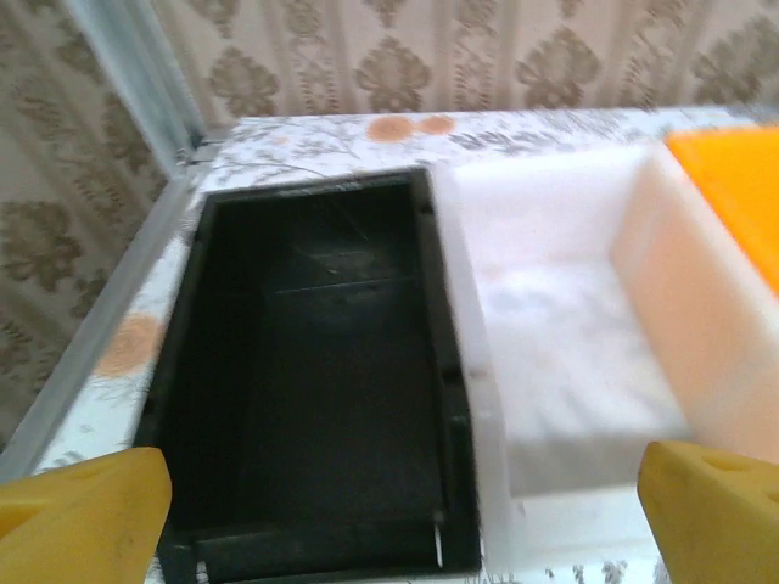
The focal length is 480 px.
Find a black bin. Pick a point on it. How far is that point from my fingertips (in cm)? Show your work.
Where the fingertips would meet: at (402, 466), depth ≈ 9.4 cm
Black bin: at (307, 416), depth ≈ 24.8 cm
Ahead = object depth − fingertip depth = 24.8 − 9.4 = 15.4 cm
Right of the fingertips ≈ -4.7 cm
Down from the fingertips ≈ 3.1 cm
Distance = √(ahead² + right² + down²) = √(15.4² + (-4.7)² + 3.1²) = 16.4 cm
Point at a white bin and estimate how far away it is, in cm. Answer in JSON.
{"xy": [617, 323], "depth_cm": 26.7}
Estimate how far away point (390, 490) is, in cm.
22.0
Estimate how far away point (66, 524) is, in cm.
6.7
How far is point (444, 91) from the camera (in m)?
0.422
